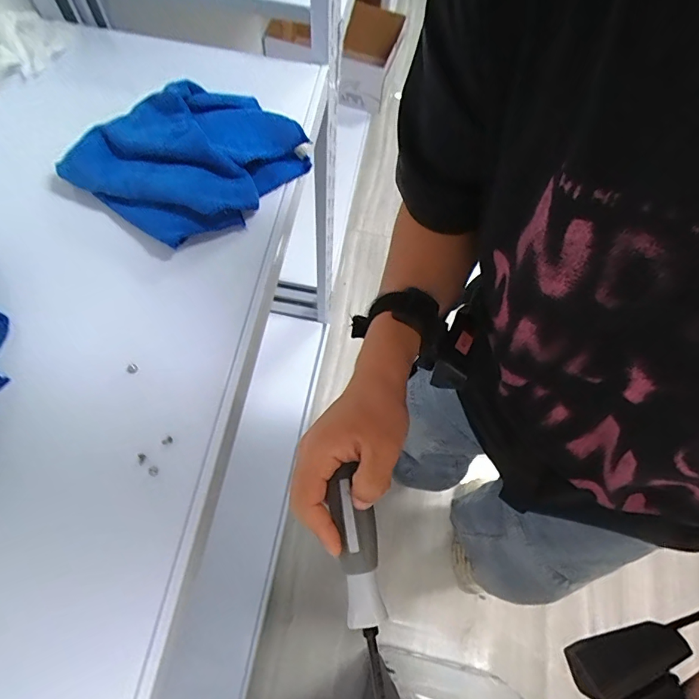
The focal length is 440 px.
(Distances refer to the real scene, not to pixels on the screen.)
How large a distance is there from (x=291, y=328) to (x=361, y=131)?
81.7 cm

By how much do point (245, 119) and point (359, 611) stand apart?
484mm

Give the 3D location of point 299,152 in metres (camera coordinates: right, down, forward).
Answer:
(-0.058, -0.226, 0.508)

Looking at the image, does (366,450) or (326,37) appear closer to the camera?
(366,450)

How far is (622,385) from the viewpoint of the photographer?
0.29m

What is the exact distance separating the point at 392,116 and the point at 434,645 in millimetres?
1725

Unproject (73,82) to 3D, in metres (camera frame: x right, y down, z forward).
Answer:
(-0.376, -0.364, 0.603)

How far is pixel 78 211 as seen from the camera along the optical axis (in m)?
0.47

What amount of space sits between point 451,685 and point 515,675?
0.16m

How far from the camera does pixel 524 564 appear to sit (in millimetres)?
720

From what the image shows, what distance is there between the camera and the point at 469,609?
1.17m

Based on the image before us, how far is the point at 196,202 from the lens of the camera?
463 mm

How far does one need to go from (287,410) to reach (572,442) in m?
0.96

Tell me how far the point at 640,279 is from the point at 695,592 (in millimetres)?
1374

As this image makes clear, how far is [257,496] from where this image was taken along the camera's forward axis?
3.804 feet

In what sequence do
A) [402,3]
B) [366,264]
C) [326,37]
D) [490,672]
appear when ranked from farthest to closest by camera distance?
[402,3] → [366,264] → [490,672] → [326,37]

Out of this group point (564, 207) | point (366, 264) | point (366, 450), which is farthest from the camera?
point (366, 264)

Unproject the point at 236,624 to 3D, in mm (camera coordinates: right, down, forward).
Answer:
(-271, 657, 1058)

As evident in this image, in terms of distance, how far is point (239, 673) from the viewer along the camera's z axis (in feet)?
3.37

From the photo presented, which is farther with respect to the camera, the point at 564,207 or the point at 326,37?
the point at 326,37

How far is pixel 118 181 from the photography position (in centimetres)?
45.5

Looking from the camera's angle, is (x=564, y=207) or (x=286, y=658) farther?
(x=286, y=658)

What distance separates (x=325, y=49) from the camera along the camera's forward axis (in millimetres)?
577
